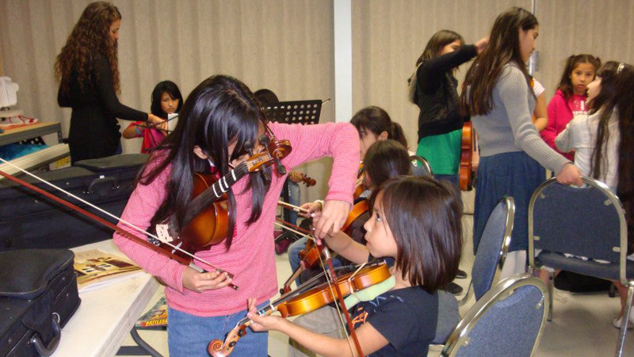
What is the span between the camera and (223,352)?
1.12 meters

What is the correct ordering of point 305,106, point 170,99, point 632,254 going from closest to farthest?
1. point 632,254
2. point 305,106
3. point 170,99

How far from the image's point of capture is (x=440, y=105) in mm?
2664

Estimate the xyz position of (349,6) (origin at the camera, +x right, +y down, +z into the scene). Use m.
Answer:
(0.27, -1.43, 4.39)

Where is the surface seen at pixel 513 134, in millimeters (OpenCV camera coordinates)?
(801, -180, 2145)

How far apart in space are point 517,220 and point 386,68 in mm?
2553

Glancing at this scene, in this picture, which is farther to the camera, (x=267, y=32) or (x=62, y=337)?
(x=267, y=32)

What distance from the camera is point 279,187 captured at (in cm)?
138

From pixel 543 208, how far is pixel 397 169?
1.98ft

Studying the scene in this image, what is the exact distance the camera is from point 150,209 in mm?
1225

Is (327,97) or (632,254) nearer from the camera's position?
(632,254)

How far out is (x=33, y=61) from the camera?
13.7 feet

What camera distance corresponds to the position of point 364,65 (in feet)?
14.8

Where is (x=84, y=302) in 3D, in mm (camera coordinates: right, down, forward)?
(-564, 301, 1272)

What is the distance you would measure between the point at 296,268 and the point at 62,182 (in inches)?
38.5

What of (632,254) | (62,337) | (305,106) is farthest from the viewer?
(305,106)

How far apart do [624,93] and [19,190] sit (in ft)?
7.57

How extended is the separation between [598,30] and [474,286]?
12.6ft

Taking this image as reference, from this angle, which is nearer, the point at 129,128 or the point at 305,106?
the point at 305,106

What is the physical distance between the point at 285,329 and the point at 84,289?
57 centimetres

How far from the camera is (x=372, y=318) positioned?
1.14m

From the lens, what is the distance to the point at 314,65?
4523 mm

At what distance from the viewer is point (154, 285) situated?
145 cm
